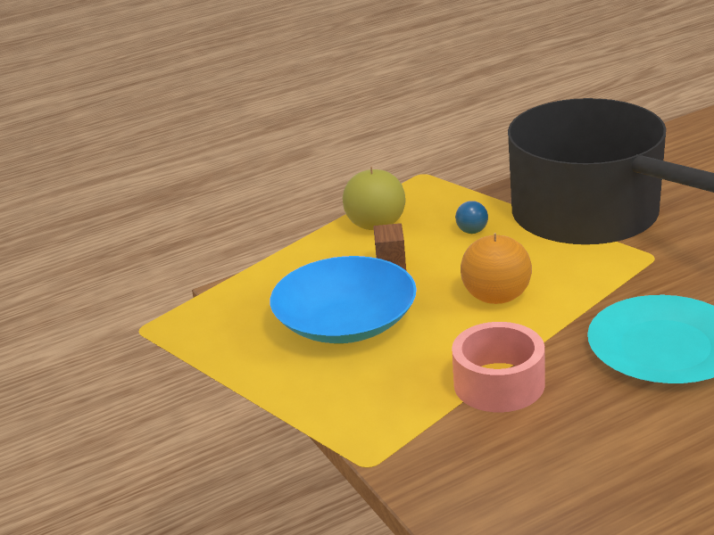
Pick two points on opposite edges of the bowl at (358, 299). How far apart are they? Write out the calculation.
Actual size ≈ 16.7 cm
Opposite edges: (270, 299), (413, 299)
Size in the image = 413 - 270 = 143 px
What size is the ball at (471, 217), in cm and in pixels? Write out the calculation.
Actual size ≈ 4.1 cm
Opposite edges: (471, 201), (471, 233)
Size in the image = 233 - 201 = 32 px
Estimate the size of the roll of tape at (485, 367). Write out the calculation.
Actual size ≈ 9.4 cm
Opposite edges: (452, 367), (543, 367)
Size in the image = 543 - 452 = 91 px
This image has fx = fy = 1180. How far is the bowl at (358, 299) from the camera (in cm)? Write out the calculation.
Distance from the camera = focal length × actual size / size in the image = 1180 × 16.7 / 143 = 137.8 cm
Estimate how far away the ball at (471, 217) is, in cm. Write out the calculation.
Distance from the camera = focal length × actual size / size in the image = 1180 × 4.1 / 32 = 151.2 cm
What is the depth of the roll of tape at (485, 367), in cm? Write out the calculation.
Distance from the camera = focal length × actual size / size in the image = 1180 × 9.4 / 91 = 121.9 cm
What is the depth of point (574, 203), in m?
1.47
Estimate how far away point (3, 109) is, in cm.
369.6
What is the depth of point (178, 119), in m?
3.50
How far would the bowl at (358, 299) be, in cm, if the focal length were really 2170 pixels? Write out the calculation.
Distance from the camera = focal length × actual size / size in the image = 2170 × 16.7 / 143 = 253.4 cm
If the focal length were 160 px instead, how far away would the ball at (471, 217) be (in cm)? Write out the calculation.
Distance from the camera = focal length × actual size / size in the image = 160 × 4.1 / 32 = 20.5 cm
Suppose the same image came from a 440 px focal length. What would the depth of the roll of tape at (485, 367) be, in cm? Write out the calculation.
Distance from the camera = focal length × actual size / size in the image = 440 × 9.4 / 91 = 45.5 cm
